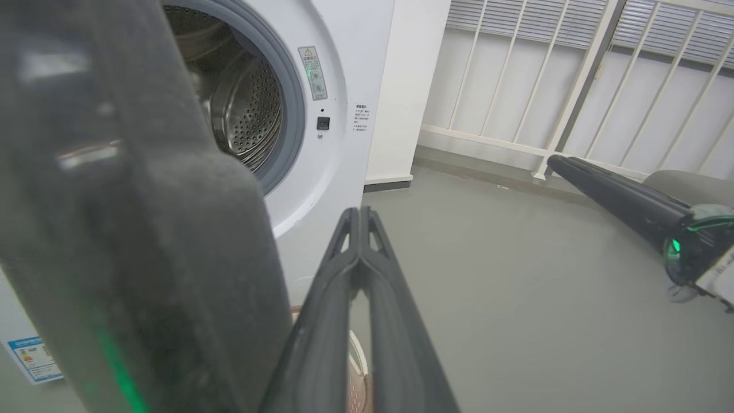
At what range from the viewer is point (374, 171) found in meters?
1.294

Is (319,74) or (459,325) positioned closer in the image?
(319,74)

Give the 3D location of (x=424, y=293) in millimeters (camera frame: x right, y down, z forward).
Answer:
(172, 275, 818)

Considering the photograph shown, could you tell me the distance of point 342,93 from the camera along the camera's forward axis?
47.1 cm

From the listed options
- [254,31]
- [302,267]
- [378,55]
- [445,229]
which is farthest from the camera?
[445,229]

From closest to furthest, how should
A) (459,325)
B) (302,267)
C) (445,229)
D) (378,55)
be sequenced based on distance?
(378,55)
(302,267)
(459,325)
(445,229)

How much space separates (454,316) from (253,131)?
0.671 m

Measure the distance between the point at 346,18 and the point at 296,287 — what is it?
0.525 metres

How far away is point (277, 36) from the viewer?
0.399m

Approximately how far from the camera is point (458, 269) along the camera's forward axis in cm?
92.9

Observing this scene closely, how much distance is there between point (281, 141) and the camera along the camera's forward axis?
0.492m

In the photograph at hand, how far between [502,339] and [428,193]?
76.6cm

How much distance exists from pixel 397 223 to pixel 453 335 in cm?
49.0

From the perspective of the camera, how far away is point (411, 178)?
4.624 ft

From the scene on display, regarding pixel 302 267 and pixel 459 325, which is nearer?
pixel 302 267

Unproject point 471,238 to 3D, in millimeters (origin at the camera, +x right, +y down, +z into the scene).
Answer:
(413, 153, 1096)

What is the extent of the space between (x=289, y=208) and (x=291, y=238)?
0.061 m

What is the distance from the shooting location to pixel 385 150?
1.256 metres

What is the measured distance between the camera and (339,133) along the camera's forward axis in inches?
19.90

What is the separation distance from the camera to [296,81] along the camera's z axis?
0.440 meters

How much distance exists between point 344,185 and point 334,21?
27.3cm

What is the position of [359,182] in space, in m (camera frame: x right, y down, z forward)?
(-0.009, -0.033, 0.561)
